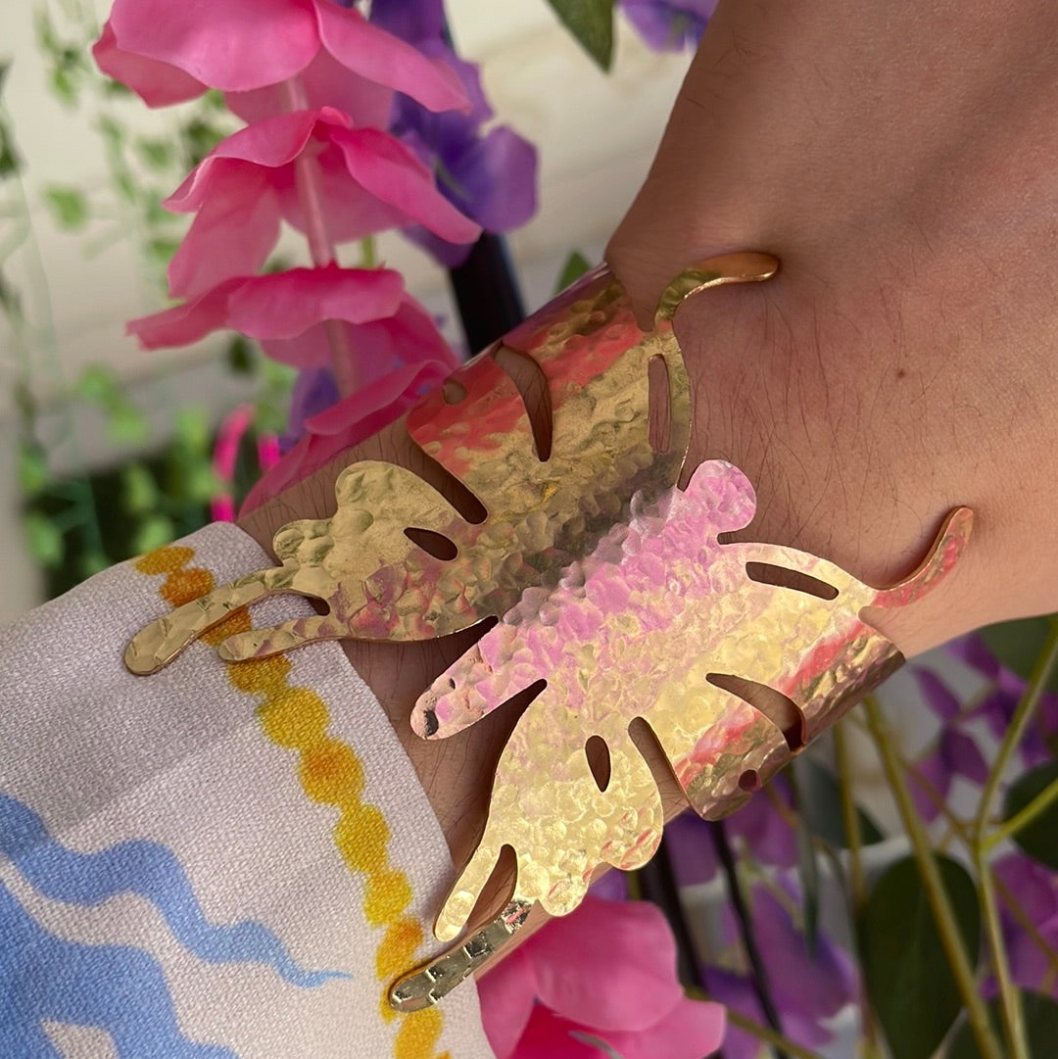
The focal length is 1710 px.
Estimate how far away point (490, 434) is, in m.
0.222
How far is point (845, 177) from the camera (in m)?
0.227
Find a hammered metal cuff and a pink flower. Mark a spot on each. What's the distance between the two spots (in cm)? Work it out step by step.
Hammered metal cuff: at (576, 602), depth ≈ 21.7 cm
Pink flower: at (271, 194), depth ≈ 26.4 cm
Gap in the image plane ≈ 7.6 cm
Depth gap = 26.4 - 21.7 = 4.7 cm
Distance = √(gap in the image plane² + depth gap²) = √(7.6² + 4.7²) = 8.9 cm
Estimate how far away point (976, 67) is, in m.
0.221
